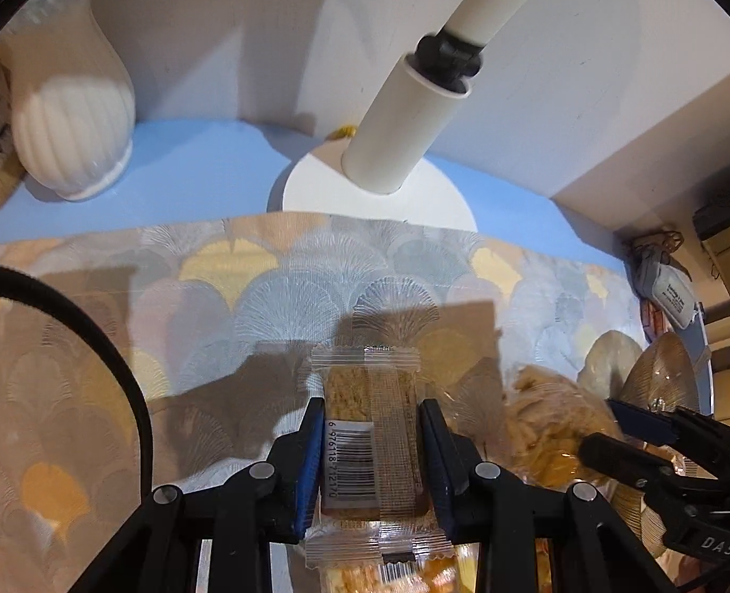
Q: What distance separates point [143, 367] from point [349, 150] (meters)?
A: Straight line: 0.195 m.
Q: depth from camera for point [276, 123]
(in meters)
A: Somewhere near 0.251 m.
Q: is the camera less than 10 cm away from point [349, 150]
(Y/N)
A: N.
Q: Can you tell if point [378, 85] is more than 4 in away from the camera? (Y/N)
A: Y.
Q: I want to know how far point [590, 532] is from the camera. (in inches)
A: I'd say 1.7 in.
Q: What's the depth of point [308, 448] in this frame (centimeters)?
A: 8.7 cm or so.
